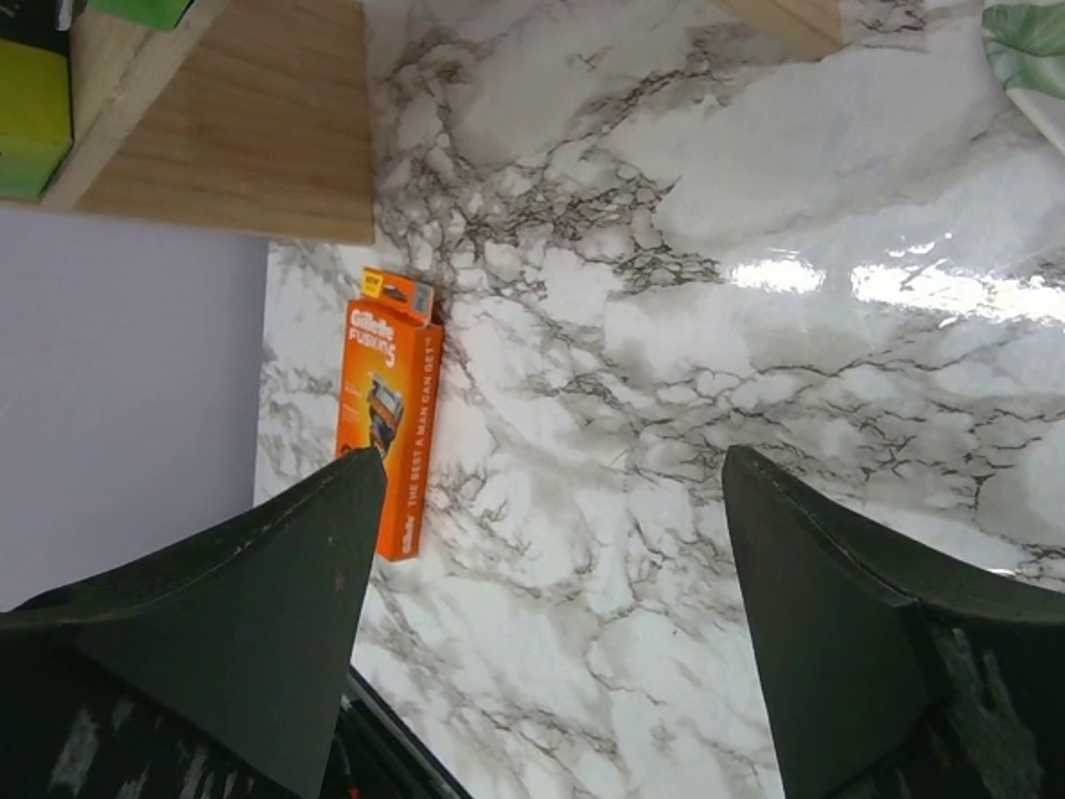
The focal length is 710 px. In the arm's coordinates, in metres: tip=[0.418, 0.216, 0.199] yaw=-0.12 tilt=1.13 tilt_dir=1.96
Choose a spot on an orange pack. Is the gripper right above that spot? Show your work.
Orange pack: pixel (387, 413)
Going straight down, the gripper lands at: (896, 432)
Offset right in the image ≈ -0.351 m
Offset up in the image ≈ 0.006 m
Image right, in the arm's axes = (cos(yaw), sin(yaw)) = (cos(-0.12), sin(-0.12)) = (0.993, -0.120)
Image up, in the arm's axes = (-sin(yaw), cos(yaw)) = (0.120, 0.993)
Move = offset right · image right + offset up · image up = -0.351 · (0.993, -0.120) + 0.006 · (0.120, 0.993) = (-0.348, 0.048) m
New position = tip + move = (0.418, 0.216) + (-0.348, 0.048) = (0.070, 0.264) m
Length of the move = √((-0.348)² + 0.048²) = 0.351 m
Lined up (within 0.02 m)? 0.351 ≥ 0.02, so no
